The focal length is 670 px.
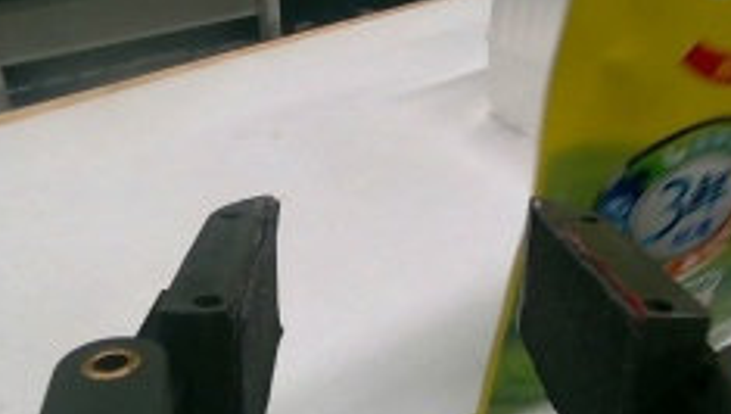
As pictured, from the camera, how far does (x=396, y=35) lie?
0.551 meters

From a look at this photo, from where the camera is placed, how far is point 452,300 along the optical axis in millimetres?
292

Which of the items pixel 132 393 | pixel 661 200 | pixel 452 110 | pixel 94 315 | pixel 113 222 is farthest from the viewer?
pixel 452 110

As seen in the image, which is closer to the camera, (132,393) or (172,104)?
(132,393)

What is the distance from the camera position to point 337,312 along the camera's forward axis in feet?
0.933

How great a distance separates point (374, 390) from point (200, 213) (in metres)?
0.144

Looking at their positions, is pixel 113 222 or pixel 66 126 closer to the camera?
pixel 113 222

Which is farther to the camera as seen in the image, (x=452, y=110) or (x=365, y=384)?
(x=452, y=110)

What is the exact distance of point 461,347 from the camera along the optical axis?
0.269 metres

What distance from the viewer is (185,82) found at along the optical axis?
47.4 centimetres

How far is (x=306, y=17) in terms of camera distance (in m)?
1.907

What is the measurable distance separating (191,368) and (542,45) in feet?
1.257

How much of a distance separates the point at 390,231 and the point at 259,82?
19.6 centimetres

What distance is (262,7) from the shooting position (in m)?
1.765

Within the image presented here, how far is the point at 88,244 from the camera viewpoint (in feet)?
1.049

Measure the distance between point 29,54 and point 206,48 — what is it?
43.4 cm

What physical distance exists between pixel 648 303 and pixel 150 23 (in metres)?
1.692

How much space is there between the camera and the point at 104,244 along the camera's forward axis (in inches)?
12.60

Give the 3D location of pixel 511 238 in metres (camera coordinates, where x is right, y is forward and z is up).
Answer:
(0.071, 0.329, -0.015)

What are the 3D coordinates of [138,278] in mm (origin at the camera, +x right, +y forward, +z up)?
(-103, 299, -33)

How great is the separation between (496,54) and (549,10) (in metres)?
0.047

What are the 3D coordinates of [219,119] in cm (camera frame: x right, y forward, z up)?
(-9.4, 42.7, 5.6)

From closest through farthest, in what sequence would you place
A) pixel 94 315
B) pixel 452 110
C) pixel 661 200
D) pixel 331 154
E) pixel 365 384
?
pixel 661 200 → pixel 365 384 → pixel 94 315 → pixel 331 154 → pixel 452 110
